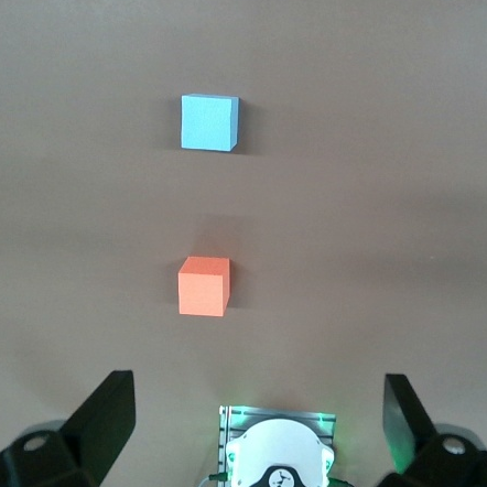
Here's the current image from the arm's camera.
Approach-axis distance from fingertips to the blue block at [208, 122], please. Report lengths in cm. Roughly is fine. Just the number. -> 36
Approach-axis distance from fingertips to the orange block at [204, 285], please. Report lengths in cm. Roughly is fine. Just the number. -> 41
Which side of the fingers is the orange block at [204, 285] on, and how far over in cm? Roughly is fine. Just the number. Use signs: + is right. -> -10
